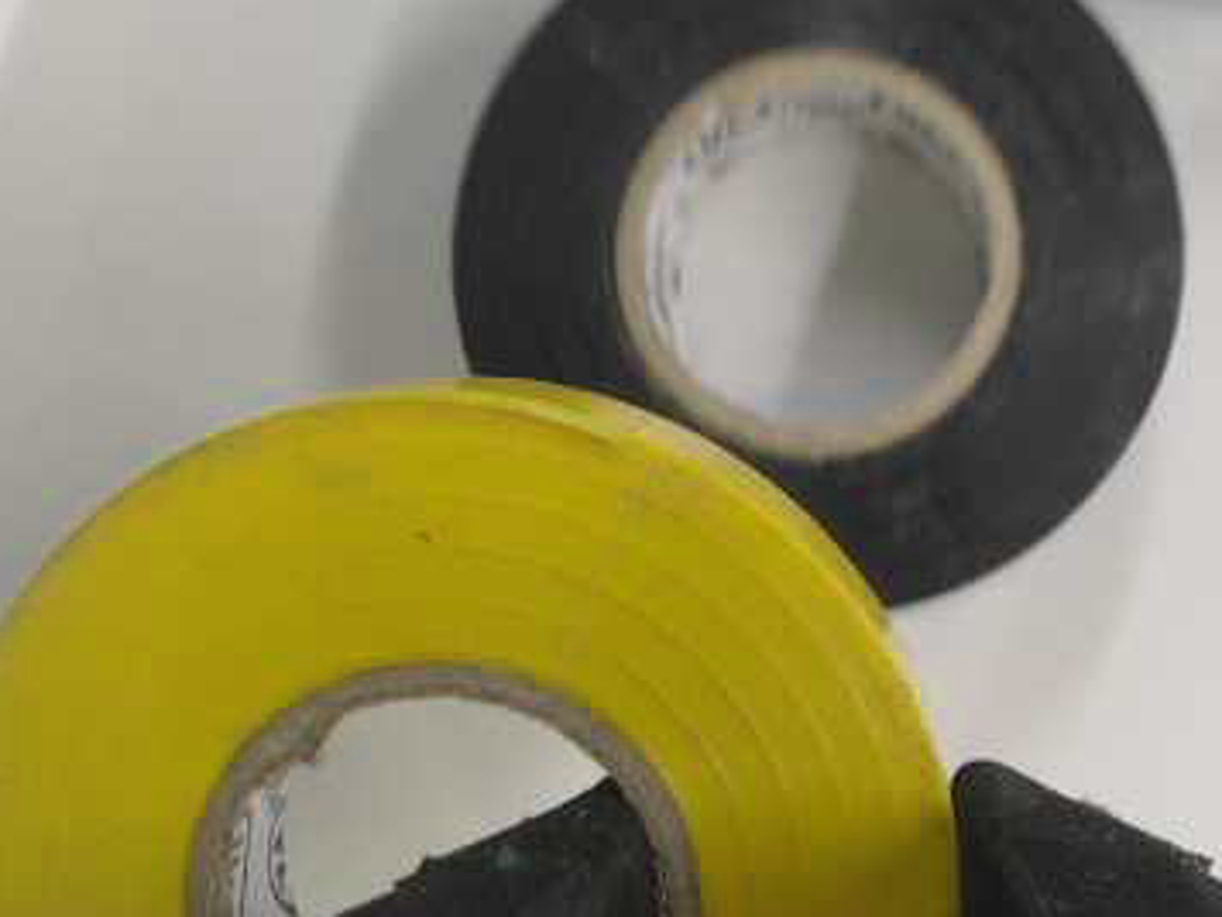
[INFO] camera-to-pale cardboard core at (x=822, y=314) distance: 21.1 cm.
[INFO] measured distance the black tape roll at (x=942, y=503) to the pale cardboard core at (x=822, y=314): 2.5 cm.
[INFO] the black tape roll at (x=942, y=503) depth: 20.0 cm.
